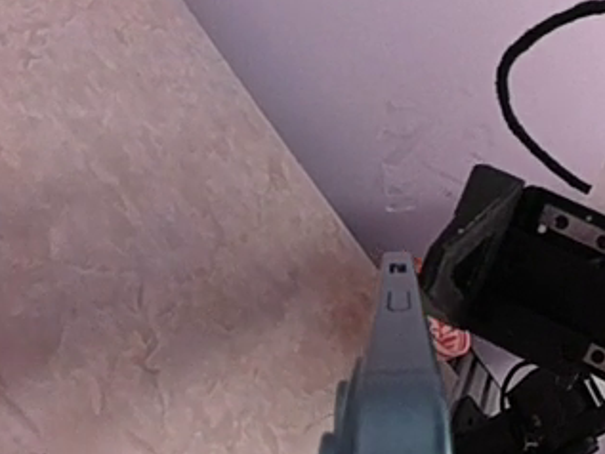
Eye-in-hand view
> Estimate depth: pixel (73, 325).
358 mm
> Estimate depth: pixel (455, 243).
216 mm
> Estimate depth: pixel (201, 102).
642 mm
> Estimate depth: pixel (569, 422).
508 mm
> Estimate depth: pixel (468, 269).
233 mm
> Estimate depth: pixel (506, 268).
266 mm
